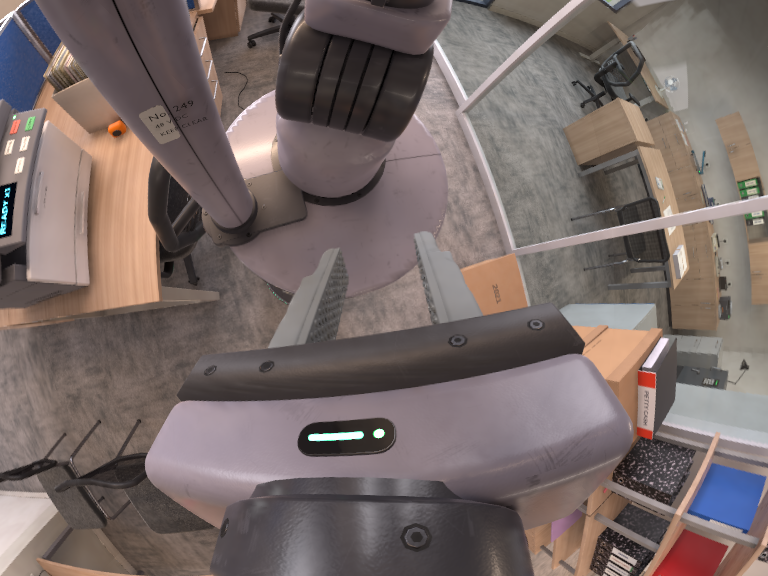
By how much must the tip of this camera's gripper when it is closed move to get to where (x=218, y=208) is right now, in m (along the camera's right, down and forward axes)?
(-0.152, -0.055, 0.052)

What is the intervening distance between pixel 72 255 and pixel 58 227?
0.323 ft

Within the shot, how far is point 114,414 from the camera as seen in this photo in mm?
1115

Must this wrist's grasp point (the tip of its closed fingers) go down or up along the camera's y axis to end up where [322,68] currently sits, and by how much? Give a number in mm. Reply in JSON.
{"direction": "up", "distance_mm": 137}

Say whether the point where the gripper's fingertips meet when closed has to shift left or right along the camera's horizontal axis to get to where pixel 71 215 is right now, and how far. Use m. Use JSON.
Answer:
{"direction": "left", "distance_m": 0.916}

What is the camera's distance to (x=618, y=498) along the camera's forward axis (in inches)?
33.52

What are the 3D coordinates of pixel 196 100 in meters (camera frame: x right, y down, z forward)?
(-0.095, -0.095, 0.106)

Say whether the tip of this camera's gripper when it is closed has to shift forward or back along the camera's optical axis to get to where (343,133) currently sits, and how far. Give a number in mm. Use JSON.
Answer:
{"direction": "forward", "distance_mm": 77}

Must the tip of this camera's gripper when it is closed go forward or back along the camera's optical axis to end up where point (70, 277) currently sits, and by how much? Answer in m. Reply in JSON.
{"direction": "forward", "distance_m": 0.297}

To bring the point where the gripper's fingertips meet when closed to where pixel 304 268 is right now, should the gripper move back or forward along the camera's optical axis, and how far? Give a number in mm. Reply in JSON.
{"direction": "forward", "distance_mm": 168}

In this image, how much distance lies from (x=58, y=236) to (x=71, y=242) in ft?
0.211

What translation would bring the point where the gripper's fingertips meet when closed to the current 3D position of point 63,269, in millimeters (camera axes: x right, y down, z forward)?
(-871, -31, 267)

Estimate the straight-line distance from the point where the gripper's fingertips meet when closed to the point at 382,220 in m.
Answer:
0.211

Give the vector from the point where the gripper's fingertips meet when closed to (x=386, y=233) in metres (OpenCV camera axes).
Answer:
(0.006, -0.053, 0.200)

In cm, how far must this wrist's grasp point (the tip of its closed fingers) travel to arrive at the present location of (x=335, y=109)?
12.4

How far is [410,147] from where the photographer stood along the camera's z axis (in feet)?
1.314

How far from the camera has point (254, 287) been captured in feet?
4.684

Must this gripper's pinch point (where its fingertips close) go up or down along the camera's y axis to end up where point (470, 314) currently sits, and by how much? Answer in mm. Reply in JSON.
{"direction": "down", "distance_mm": 28}

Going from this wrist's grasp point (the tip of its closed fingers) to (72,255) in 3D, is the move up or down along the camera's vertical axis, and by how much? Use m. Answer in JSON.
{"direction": "up", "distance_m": 0.074}

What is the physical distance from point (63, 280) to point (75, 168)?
0.359 meters
